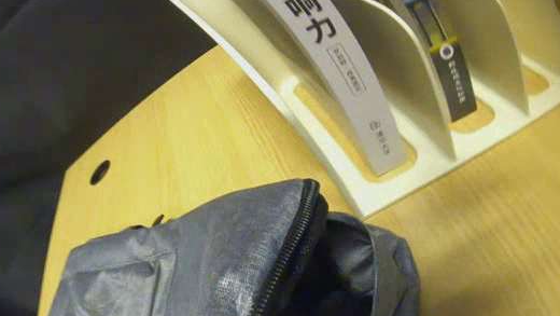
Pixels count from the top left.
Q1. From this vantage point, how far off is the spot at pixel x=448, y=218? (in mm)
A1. 213 mm.

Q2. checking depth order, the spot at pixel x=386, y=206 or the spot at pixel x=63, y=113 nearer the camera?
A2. The spot at pixel x=386, y=206.

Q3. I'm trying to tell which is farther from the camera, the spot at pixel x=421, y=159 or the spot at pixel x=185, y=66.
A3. The spot at pixel x=185, y=66.

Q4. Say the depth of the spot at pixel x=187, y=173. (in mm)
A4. 386 mm.

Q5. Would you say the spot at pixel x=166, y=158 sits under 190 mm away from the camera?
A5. No.

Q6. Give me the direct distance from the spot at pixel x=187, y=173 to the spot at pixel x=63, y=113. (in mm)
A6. 379 mm.

